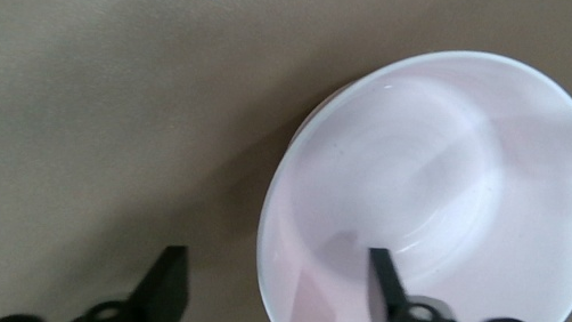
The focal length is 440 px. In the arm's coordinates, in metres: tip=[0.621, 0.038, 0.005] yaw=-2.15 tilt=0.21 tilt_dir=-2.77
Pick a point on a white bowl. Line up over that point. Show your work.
White bowl: at (455, 160)
Going straight down, the gripper lands at: (277, 267)
Offset right in the picture ~ 0.078 m
Offset up in the picture ~ 0.030 m
Picture right, in the arm's axes = (cos(yaw), sin(yaw)) = (cos(-2.15), sin(-2.15)) = (-0.547, -0.837)
Picture up, in the arm's axes = (-sin(yaw), cos(yaw)) = (0.837, -0.547)
Move = offset right * picture right + offset up * picture up = 0.078 * (-0.547, -0.837) + 0.030 * (0.837, -0.547) = (-0.018, -0.082) m
New position = tip + move = (0.621, 0.038) + (-0.018, -0.082) = (0.603, -0.044) m
Length of the move = sqrt((-0.018)**2 + (-0.082)**2) = 0.084 m
Already lined up (within 0.02 m)? 0.084 >= 0.02, so no
